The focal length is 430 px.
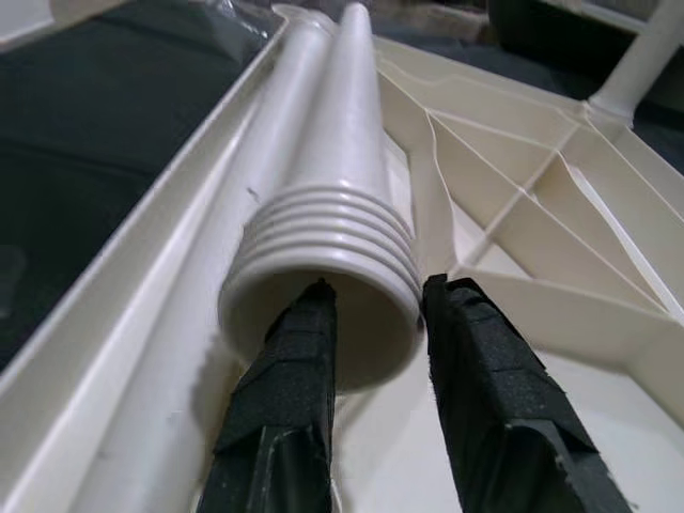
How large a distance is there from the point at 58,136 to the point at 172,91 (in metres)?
0.088

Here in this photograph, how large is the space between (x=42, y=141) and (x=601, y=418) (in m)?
0.283

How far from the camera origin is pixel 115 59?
300 millimetres

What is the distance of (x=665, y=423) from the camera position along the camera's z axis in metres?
0.182

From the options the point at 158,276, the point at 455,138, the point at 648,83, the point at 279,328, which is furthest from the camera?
the point at 648,83

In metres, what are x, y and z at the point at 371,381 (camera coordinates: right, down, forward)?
(0.007, 0.031, 0.105)

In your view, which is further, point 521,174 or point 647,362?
point 521,174

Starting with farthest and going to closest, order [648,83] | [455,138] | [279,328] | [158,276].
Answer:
[648,83], [455,138], [158,276], [279,328]

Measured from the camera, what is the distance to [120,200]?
0.198 metres

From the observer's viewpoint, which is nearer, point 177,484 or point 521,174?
point 177,484

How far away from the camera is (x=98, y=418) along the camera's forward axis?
0.122 metres

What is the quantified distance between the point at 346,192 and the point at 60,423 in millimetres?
99

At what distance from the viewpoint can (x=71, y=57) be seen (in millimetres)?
285

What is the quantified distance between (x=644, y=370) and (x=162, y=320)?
0.203m

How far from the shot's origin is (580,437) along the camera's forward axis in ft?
0.194

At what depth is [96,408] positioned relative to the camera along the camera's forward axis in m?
0.123

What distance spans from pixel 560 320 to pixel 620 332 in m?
0.029

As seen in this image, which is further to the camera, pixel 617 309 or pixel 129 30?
pixel 129 30

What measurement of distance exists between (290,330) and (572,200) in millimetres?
256

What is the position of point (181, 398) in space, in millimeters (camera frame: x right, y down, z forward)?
(-39, 35, 105)

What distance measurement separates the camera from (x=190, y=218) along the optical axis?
0.643 feet

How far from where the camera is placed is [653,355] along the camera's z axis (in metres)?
0.193

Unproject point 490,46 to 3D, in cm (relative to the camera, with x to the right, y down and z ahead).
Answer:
(21.3, -29.7, 62.3)
